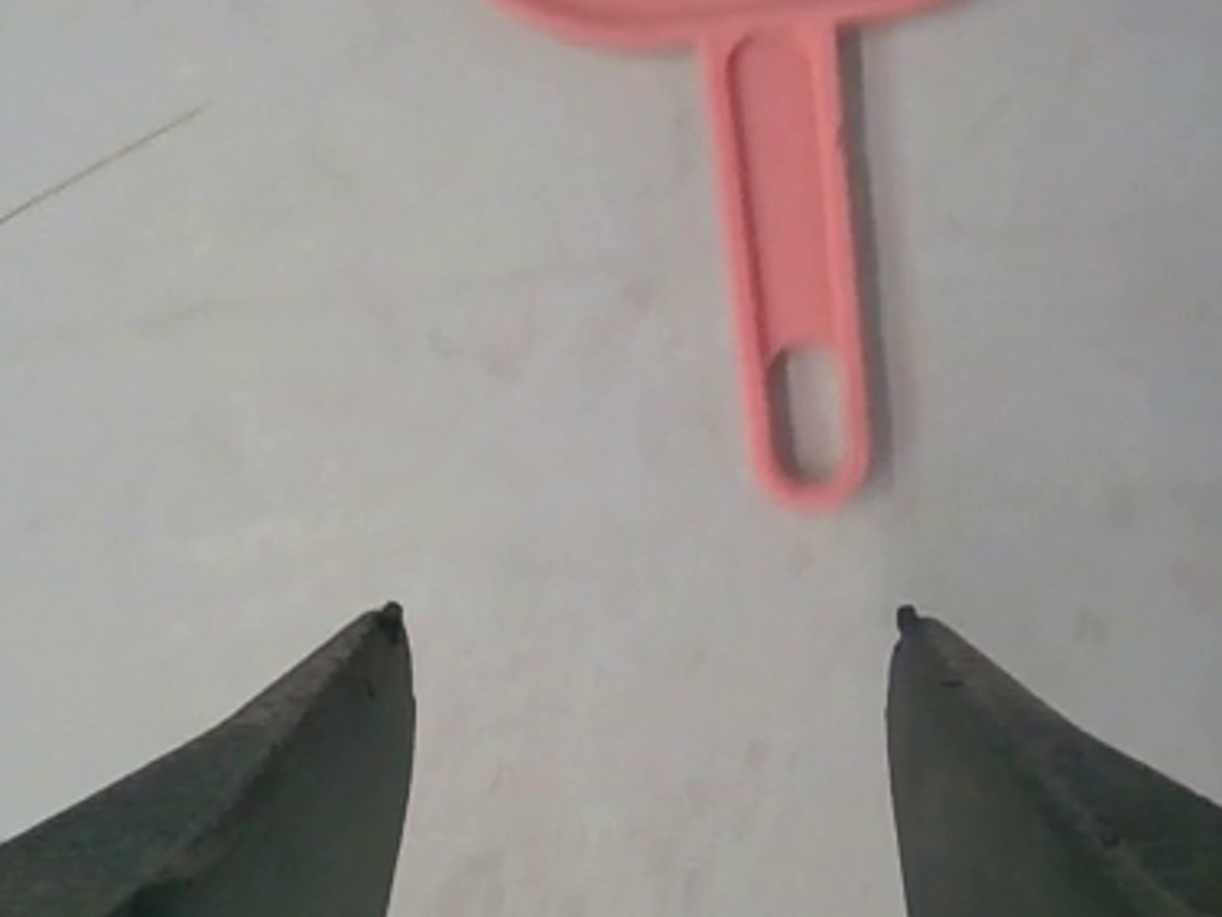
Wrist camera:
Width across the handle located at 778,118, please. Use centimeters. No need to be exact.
~2 cm
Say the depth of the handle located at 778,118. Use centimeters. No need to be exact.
~24 cm
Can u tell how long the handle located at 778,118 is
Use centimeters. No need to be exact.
~8 cm
